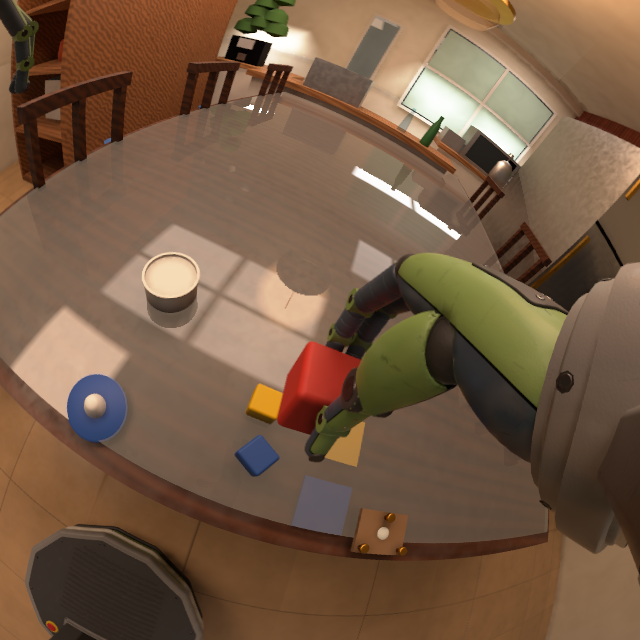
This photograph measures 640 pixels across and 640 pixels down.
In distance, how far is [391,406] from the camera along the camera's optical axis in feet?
0.330

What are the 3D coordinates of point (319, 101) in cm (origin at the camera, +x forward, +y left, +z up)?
(189.3, 0.4, 191.4)

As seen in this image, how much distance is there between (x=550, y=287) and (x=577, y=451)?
86.54 inches

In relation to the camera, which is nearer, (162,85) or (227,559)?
(227,559)

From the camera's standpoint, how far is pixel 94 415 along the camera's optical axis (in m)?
0.301

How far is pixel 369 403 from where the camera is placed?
108 millimetres

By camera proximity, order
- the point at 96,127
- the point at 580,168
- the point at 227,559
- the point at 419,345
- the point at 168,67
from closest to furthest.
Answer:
the point at 419,345 < the point at 227,559 < the point at 96,127 < the point at 580,168 < the point at 168,67

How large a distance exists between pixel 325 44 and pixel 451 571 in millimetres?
6059

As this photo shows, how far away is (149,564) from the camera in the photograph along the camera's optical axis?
477mm

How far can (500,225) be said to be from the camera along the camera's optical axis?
2067 millimetres

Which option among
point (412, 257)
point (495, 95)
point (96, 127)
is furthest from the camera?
point (495, 95)

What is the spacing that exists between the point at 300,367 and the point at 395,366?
0.096 m

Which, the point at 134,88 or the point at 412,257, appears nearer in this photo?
the point at 412,257

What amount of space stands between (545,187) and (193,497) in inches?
108.34

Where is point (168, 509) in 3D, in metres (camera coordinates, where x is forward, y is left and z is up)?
(0.779, 0.587, -0.734)

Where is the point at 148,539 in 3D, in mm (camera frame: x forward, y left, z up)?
(671, 655, -838)

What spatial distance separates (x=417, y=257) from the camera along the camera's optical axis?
11.0 centimetres

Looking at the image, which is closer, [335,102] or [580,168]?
[580,168]

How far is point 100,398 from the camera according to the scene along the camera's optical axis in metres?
0.318

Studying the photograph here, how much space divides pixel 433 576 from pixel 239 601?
1.013 m

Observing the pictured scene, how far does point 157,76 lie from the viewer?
4.141ft

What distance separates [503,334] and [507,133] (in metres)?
5.257

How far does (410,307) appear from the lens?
0.346 feet
